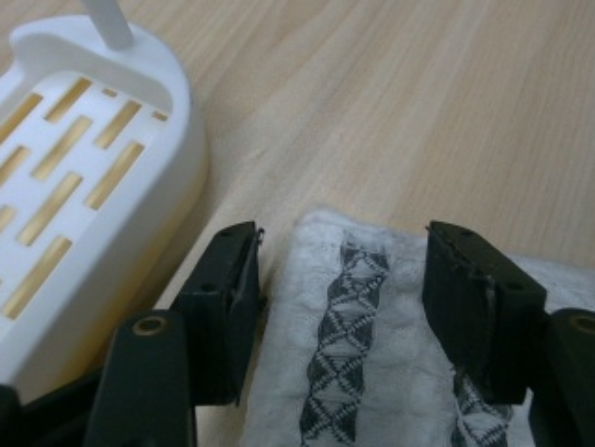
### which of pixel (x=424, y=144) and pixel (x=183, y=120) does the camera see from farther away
pixel (x=424, y=144)

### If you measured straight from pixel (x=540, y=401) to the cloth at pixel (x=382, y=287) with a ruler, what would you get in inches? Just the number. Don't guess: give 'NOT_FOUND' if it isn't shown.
1.9

